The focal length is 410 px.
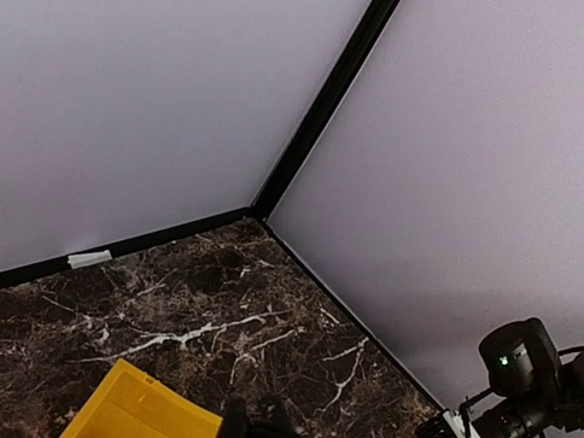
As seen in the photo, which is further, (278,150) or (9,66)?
(278,150)

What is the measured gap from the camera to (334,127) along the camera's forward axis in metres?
0.710

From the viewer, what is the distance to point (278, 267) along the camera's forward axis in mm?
678

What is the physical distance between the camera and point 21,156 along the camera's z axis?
34.4cm

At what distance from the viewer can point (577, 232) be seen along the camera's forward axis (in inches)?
20.03

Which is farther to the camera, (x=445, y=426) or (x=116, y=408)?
(x=116, y=408)

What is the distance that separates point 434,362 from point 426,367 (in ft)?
0.067

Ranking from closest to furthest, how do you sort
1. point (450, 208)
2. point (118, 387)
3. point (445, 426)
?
point (445, 426) < point (118, 387) < point (450, 208)

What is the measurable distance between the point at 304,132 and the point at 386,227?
0.717 feet

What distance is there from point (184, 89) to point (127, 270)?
247 millimetres

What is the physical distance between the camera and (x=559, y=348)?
1.793 ft

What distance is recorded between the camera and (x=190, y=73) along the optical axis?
0.442 metres

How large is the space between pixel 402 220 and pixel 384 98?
0.201m

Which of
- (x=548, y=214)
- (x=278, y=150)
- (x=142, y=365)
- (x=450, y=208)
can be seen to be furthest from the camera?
(x=278, y=150)

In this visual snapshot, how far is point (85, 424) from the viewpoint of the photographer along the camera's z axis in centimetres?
28.3

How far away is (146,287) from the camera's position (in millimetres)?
513

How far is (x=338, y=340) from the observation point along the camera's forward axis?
0.620m

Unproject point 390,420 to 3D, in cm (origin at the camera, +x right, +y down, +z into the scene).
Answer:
(14.7, 29.1, 54.3)

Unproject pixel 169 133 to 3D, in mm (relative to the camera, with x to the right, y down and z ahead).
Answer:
(-152, -106, 491)

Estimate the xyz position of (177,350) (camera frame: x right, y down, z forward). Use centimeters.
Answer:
(-13.4, 15.9, 46.8)

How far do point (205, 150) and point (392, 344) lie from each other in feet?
1.563

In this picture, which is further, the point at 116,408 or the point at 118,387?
the point at 116,408

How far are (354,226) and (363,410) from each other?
1.048ft
